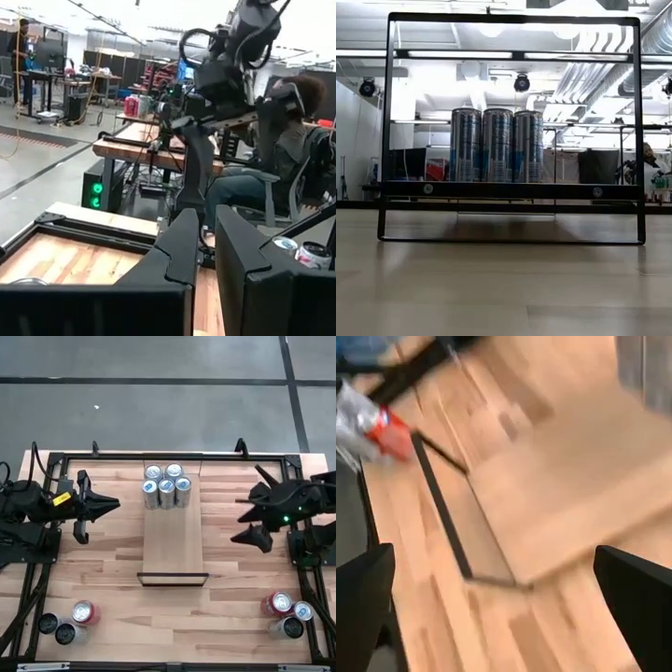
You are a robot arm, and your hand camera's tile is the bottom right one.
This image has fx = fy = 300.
Q: lateral offset of the plank at pixel (590, 476) from the end effector's fingertips. Report lengths in millimetres.
140 mm to the right, more or less.
Would the plank at pixel (590, 476) remain out ahead of the end effector after it moves 200 mm forward?
yes
